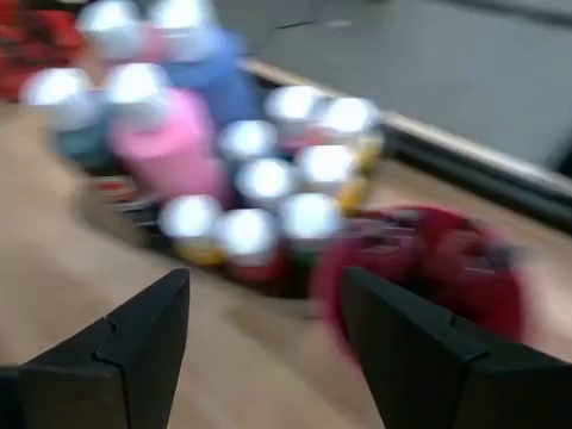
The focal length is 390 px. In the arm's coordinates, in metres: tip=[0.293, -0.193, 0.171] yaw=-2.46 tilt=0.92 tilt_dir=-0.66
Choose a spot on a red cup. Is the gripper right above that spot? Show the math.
Red cup: pixel (418, 280)
Where the gripper would land: (327, 372)
Offset right in the image ~ 0.053 m
Offset up in the image ~ 0.026 m
Image right, in the arm's axes = (cos(yaw), sin(yaw)) = (cos(-2.46), sin(-2.46)) = (-0.777, -0.630)
Image up, in the arm's axes = (-sin(yaw), cos(yaw)) = (0.630, -0.777)
Move = offset right * image right + offset up * image up = 0.053 * (-0.777, -0.630) + 0.026 * (0.630, -0.777) = (-0.025, -0.054) m
Goal = tip + move = (0.293, -0.193) + (-0.025, -0.054) = (0.268, -0.247) m
Distance to move = sqrt((-0.025)**2 + (-0.054)**2) = 0.060 m
Lined up (within 0.02 m)? 0.060 >= 0.02, so no
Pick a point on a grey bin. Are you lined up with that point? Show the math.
Grey bin: pixel (114, 196)
Where the gripper would land: (327, 372)
Offset right in the image ~ -0.120 m
Offset up in the image ~ 0.100 m
Image right, in the arm's axes = (cos(yaw), sin(yaw)) = (cos(-2.46), sin(-2.46)) = (-0.777, -0.630)
Image up, in the arm's axes = (-sin(yaw), cos(yaw)) = (0.630, -0.777)
Move = offset right * image right + offset up * image up = -0.120 * (-0.777, -0.630) + 0.100 * (0.630, -0.777) = (0.156, -0.002) m
Goal = tip + move = (0.293, -0.193) + (0.156, -0.002) = (0.449, -0.195) m
Distance to move = sqrt(0.156**2 + (-0.002)**2) = 0.156 m
Lined up (within 0.02 m)? 0.156 >= 0.02, so no
